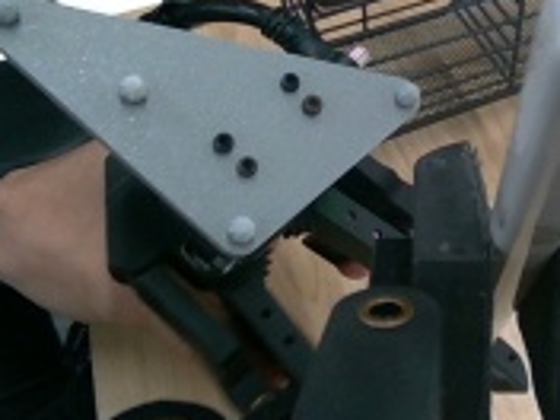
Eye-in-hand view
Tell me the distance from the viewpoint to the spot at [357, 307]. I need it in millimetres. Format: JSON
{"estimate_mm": 73}
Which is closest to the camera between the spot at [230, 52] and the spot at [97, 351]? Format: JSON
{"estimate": "spot at [230, 52]"}
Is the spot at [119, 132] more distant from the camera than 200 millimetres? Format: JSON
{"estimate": false}
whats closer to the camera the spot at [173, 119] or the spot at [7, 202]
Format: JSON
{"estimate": "spot at [173, 119]"}
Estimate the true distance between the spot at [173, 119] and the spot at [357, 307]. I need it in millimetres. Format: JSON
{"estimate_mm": 104}
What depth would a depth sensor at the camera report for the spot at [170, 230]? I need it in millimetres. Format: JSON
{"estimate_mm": 201}
